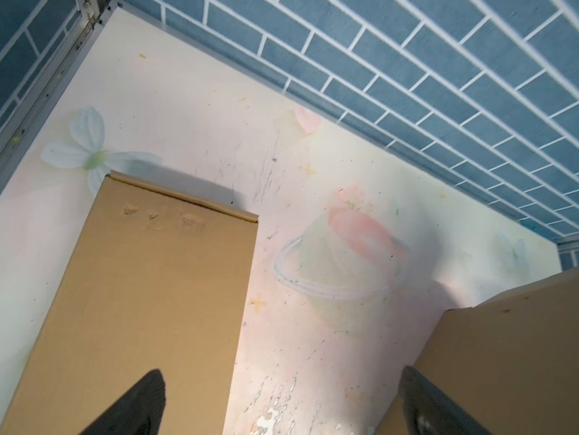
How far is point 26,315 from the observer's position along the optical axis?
0.22 m

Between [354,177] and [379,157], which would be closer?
[354,177]

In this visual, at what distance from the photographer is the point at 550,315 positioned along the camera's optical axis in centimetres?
27.2

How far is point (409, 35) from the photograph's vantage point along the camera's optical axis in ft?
1.23

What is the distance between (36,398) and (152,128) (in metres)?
0.29

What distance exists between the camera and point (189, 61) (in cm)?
38.7

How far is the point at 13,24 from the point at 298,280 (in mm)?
451

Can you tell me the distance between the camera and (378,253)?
16.81 inches

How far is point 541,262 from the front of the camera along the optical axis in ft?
2.14

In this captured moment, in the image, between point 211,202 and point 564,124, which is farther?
point 564,124

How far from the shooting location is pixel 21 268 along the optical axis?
0.23m

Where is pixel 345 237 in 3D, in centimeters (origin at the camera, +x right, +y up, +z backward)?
(9.1, -3.4, -40.7)

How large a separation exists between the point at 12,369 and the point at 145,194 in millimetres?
190

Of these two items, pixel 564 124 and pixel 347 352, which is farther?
pixel 564 124

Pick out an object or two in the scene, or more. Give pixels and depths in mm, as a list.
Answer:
- paper box (524, 358): 254 mm

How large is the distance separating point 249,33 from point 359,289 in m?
0.42

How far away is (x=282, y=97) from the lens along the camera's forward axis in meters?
0.45

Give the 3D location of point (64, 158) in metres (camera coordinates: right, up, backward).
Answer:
(-0.260, 0.063, -0.275)
